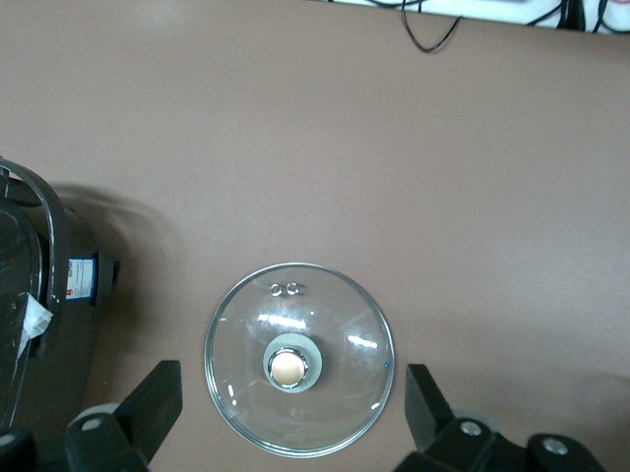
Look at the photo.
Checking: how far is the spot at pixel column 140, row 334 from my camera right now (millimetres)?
Maybe 507 millimetres.
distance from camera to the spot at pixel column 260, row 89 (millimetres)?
It's 518 millimetres away.
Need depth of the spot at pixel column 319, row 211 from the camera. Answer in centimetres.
That's 49.6 centimetres.
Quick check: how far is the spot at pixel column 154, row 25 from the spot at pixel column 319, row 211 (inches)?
Close to 14.4 inches.
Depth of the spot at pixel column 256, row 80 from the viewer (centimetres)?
Depth: 52.0 centimetres.
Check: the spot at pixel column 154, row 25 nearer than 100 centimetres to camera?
Yes.
